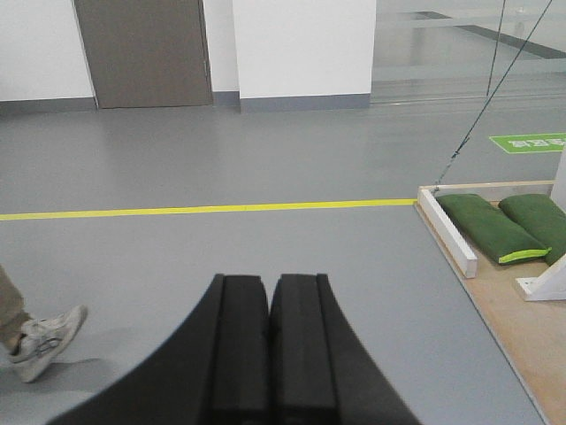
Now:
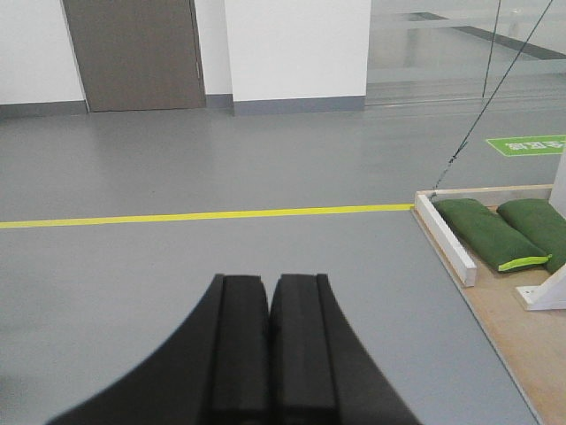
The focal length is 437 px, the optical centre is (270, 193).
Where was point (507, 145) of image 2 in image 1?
[510, 143]
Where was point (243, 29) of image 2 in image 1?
[250, 27]
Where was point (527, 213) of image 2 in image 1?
[528, 208]
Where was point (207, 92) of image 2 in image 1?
[214, 89]
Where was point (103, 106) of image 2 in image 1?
[112, 103]
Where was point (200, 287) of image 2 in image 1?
[208, 276]
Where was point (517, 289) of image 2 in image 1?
[517, 280]
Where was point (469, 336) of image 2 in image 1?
[469, 325]
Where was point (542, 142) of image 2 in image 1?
[545, 140]
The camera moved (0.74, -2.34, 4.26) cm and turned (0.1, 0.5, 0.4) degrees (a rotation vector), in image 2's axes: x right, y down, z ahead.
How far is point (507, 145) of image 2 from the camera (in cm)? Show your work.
Match in image 1: (510, 143)
Lens distortion: small
Without the rotation = (510, 143) rotated by (-0.1, -0.5, -0.4) degrees = (505, 142)
Disparity in y = 142 − 145 = -3 px, too small to triangulate
Depth by eye ≈ 244.7 cm
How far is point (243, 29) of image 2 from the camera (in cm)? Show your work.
Match in image 1: (250, 27)
Lens distortion: small
Without the rotation = (250, 27) rotated by (-0.1, -0.5, -0.4) degrees = (245, 28)
Disparity in x = 245 − 243 = 2 px, too small to triangulate
Depth by eye ≈ 291.5 cm
